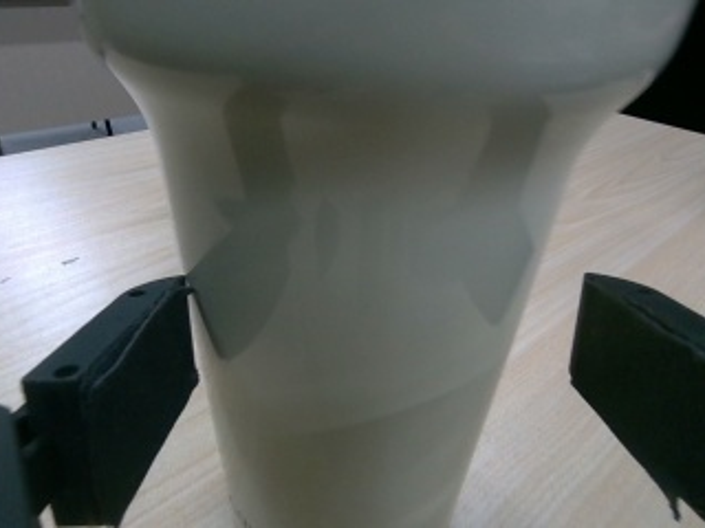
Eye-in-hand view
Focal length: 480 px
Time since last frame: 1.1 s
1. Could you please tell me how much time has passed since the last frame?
1.1 s
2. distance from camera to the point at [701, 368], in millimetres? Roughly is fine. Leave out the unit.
68
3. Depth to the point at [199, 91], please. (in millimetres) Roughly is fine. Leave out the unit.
65
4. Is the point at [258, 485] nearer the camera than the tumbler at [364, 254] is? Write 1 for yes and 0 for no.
0
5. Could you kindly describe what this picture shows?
A glossy, pale container-like object stands on a light wood-grain surface between two dark gripper fingers.
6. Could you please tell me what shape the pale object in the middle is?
It is roughly cylindrical, with a wider top.
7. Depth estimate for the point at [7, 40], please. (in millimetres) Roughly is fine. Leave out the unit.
1272
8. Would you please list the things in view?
Pale cylindrical object, dark gripper fingers, wooden-looking surface
